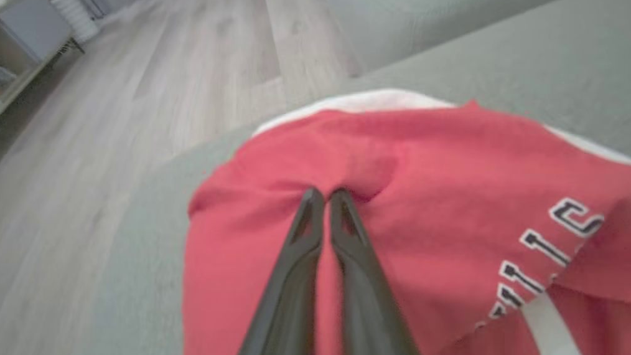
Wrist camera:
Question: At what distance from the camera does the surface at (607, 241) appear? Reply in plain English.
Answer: The surface at (607, 241) sits about 100 mm away.

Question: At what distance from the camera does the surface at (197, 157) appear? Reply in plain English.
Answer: The surface at (197, 157) sits about 326 mm away.

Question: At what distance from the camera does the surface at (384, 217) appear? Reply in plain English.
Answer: The surface at (384, 217) sits about 106 mm away.

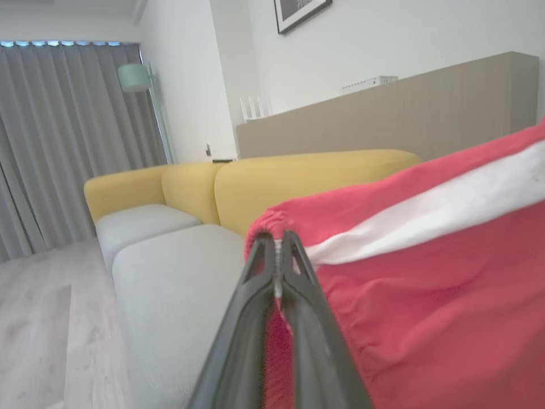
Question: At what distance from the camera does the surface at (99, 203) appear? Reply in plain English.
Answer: The surface at (99, 203) sits about 2426 mm away.

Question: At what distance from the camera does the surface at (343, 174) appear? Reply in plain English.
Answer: The surface at (343, 174) sits about 824 mm away.

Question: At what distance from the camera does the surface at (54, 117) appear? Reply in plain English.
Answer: The surface at (54, 117) sits about 2802 mm away.

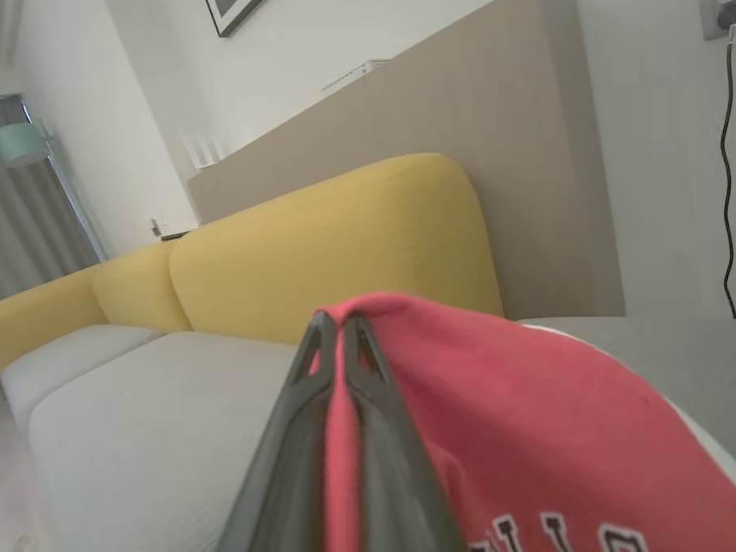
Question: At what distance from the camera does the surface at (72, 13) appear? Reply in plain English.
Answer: The surface at (72, 13) sits about 1741 mm away.

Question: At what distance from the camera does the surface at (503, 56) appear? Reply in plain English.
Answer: The surface at (503, 56) sits about 779 mm away.

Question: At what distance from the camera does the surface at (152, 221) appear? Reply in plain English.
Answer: The surface at (152, 221) sits about 2036 mm away.

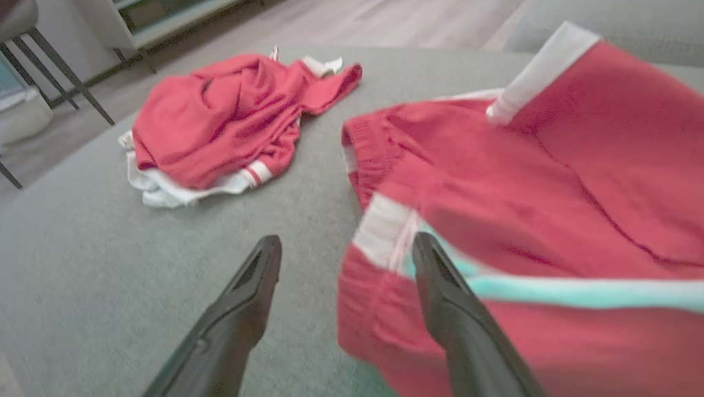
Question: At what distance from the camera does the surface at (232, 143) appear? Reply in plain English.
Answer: The surface at (232, 143) sits about 257 mm away.

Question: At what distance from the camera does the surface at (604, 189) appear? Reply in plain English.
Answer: The surface at (604, 189) sits about 173 mm away.

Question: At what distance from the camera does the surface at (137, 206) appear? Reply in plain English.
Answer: The surface at (137, 206) sits about 280 mm away.

